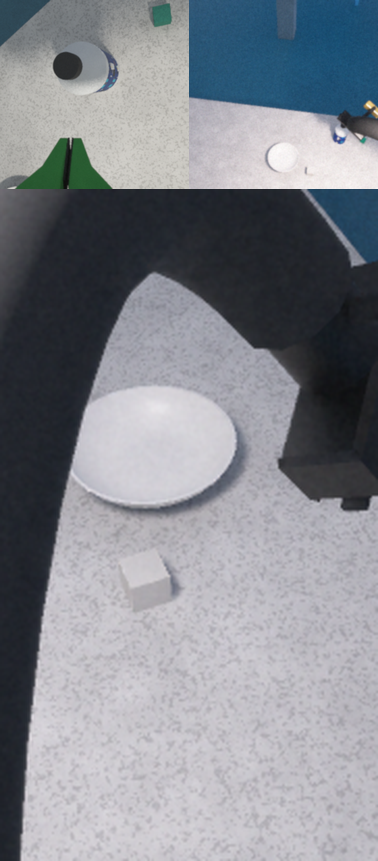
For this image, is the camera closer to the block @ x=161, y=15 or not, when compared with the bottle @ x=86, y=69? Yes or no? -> No.
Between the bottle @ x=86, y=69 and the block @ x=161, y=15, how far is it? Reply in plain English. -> The distance from the block @ x=161, y=15 to the bottle @ x=86, y=69 is 16.0 centimetres.
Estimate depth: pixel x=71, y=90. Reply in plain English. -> The camera sees pixel x=71, y=90 at a depth of 26.8 centimetres.
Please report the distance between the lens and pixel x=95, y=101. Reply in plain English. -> The camera is separated from pixel x=95, y=101 by 37.8 centimetres.
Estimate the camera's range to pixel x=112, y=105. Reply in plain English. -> Pixel x=112, y=105 has a depth from the camera of 37.0 centimetres.
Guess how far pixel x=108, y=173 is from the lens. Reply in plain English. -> The camera is separated from pixel x=108, y=173 by 37.9 centimetres.
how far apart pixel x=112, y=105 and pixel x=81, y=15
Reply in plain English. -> The real-world distance between pixel x=112, y=105 and pixel x=81, y=15 is approximately 16.9 centimetres.
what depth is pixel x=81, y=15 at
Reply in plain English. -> In camera coordinates, pixel x=81, y=15 has a depth of 37.6 centimetres.
